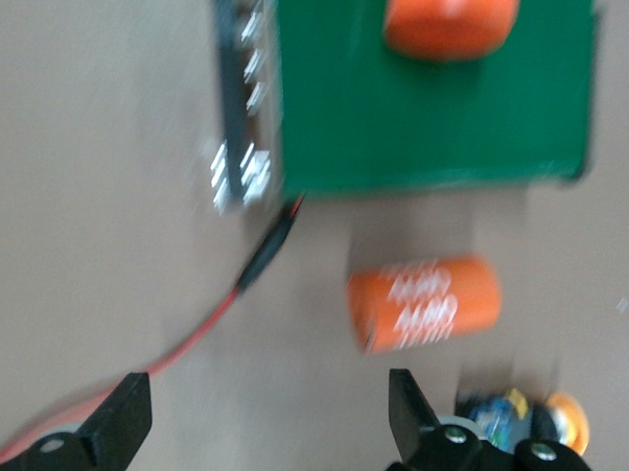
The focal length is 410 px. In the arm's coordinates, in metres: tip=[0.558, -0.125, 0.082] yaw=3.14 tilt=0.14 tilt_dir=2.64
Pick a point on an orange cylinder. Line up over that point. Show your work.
Orange cylinder: pixel (444, 16)
Where the gripper would land: (263, 303)
Gap right in the image ≈ 0.069 m
Gap up in the image ≈ 0.140 m
Image right, in the arm's axes = (cos(yaw), sin(yaw)) = (cos(3.14), sin(3.14)) = (-1.000, 0.002)
Image up, in the arm's axes = (-sin(yaw), cos(yaw)) = (-0.002, -1.000)
Move = gap right · image right + gap up · image up = 0.069 · (-1.000, 0.002) + 0.140 · (-0.002, -1.000) = (-0.069, -0.140) m
Target = tip + move = (0.558, -0.125) + (-0.069, -0.140) = (0.489, -0.265) m
Distance to move = √((-0.069)² + (-0.140)²) = 0.156 m
Lined up before moving (within 0.02 m)? 0.156 ≥ 0.02, so no
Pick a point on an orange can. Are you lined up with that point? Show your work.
Orange can: pixel (418, 303)
Where the gripper would land: (263, 303)
Gap right in the image ≈ 0.085 m
Gap up in the image ≈ 0.008 m
Image right, in the arm's axes = (cos(yaw), sin(yaw)) = (cos(3.14), sin(3.14)) = (-1.000, 0.002)
Image up, in the arm's axes = (-sin(yaw), cos(yaw)) = (-0.002, -1.000)
Move = gap right · image right + gap up · image up = 0.085 · (-1.000, 0.002) + 0.008 · (-0.002, -1.000) = (-0.085, -0.008) m
Target = tip + move = (0.558, -0.125) + (-0.085, -0.008) = (0.473, -0.133) m
Distance to move = √((-0.085)² + (-0.008)²) = 0.085 m
Lined up (within 0.02 m)? 0.085 ≥ 0.02, so no
